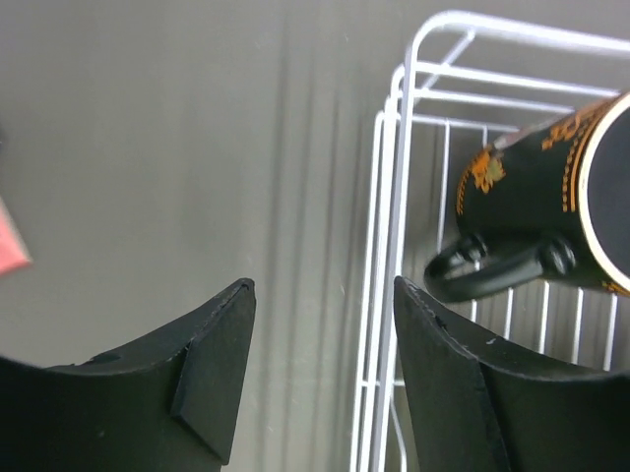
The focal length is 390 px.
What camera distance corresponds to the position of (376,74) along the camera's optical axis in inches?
11.11

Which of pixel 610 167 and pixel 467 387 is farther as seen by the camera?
pixel 610 167

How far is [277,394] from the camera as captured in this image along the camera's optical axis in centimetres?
28.4

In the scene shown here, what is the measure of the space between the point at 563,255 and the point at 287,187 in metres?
0.17

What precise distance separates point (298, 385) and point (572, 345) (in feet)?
0.77

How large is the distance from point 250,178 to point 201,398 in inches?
7.97

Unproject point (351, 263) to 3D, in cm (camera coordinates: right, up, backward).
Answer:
(2.4, -2.0, -28.8)

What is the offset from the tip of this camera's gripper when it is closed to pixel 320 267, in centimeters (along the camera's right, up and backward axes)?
(-0.1, -0.4, -13.5)

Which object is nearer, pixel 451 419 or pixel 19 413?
pixel 19 413

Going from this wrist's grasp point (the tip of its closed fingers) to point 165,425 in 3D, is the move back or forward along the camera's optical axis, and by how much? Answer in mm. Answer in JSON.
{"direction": "back", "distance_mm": 81}

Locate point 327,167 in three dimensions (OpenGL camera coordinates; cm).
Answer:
(0.5, 5.0, -28.0)

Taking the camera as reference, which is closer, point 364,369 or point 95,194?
point 95,194

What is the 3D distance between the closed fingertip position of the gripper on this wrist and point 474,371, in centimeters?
8.8

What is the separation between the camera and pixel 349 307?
11.39 inches

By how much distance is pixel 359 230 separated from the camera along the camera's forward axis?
0.29 meters

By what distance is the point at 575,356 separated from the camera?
1.063 feet

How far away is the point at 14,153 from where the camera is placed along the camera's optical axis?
0.25 m

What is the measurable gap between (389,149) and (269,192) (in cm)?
9.4

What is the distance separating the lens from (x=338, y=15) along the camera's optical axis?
27.5cm

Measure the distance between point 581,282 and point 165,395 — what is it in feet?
0.65

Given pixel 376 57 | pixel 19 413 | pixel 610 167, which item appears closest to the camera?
pixel 19 413

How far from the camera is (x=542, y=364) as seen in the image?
68mm

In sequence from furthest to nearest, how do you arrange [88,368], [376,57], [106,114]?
1. [376,57]
2. [106,114]
3. [88,368]

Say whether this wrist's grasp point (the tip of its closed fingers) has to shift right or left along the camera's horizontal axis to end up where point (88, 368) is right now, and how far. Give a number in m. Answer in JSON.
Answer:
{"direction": "left", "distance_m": 0.041}

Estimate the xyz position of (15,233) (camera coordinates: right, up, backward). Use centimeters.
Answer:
(-19.9, 0.2, -24.8)

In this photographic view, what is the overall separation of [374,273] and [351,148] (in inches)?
3.72

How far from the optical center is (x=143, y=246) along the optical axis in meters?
0.26
